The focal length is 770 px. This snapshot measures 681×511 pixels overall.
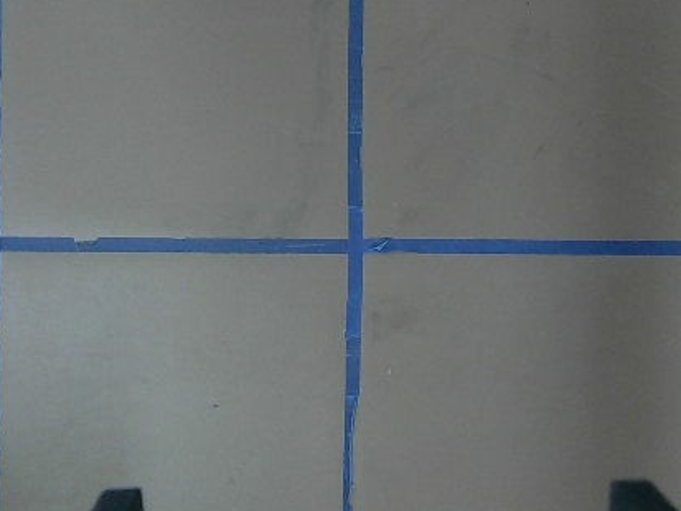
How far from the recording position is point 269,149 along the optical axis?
0.510 m

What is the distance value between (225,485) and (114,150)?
23.8 cm

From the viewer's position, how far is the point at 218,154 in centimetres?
50.8

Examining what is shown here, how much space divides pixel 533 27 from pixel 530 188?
0.108 m

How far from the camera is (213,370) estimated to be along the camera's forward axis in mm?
517

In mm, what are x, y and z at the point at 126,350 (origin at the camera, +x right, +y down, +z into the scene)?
(-145, 64, 514)

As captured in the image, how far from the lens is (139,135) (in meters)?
0.505

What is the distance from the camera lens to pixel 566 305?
0.524 meters

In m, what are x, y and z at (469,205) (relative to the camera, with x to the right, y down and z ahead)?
(0.086, -0.034, 0.517)

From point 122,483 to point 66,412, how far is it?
6.1 cm

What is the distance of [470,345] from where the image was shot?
20.60 inches

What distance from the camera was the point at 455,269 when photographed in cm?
52.0

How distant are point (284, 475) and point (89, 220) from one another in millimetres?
217

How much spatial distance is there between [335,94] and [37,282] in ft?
0.777

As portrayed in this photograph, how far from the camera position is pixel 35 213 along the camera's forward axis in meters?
0.506

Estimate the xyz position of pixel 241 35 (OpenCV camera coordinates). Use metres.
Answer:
(-0.066, -0.147, 0.504)

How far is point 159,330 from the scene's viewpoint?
514 mm

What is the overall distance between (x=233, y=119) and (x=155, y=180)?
0.066m
